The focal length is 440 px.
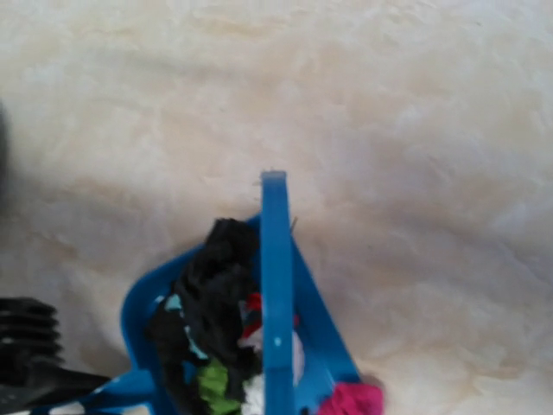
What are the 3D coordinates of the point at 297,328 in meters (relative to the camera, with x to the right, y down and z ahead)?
(0.014, 0.066, 0.239)

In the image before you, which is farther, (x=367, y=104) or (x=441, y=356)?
(x=367, y=104)

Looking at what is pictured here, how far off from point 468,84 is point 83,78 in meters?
0.284

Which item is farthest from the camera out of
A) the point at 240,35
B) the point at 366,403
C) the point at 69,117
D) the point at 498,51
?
the point at 69,117

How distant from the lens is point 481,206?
228 mm

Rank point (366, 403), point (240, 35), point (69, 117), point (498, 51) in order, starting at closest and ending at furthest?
1. point (366, 403)
2. point (498, 51)
3. point (240, 35)
4. point (69, 117)

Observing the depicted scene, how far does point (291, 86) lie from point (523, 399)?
8.89 inches

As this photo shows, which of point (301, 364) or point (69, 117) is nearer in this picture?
point (301, 364)

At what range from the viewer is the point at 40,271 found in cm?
29.4

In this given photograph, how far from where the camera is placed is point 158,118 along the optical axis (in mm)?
299

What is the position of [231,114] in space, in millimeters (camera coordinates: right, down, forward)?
(-27, -61, 284)

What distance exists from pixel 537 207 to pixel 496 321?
0.216ft

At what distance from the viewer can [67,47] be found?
34.6cm

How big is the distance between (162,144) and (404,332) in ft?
0.634

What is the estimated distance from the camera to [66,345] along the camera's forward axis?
0.898 ft

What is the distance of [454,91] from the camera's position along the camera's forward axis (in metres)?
0.248

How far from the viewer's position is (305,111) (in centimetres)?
27.0

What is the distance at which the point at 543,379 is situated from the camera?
19.7 cm

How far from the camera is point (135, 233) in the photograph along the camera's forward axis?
28.1cm

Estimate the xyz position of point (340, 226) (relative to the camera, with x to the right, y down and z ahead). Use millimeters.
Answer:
(38, 10, 246)

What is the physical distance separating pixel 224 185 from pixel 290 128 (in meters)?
0.054

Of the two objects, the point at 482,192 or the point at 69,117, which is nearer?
the point at 482,192

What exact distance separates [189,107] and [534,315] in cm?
24.6
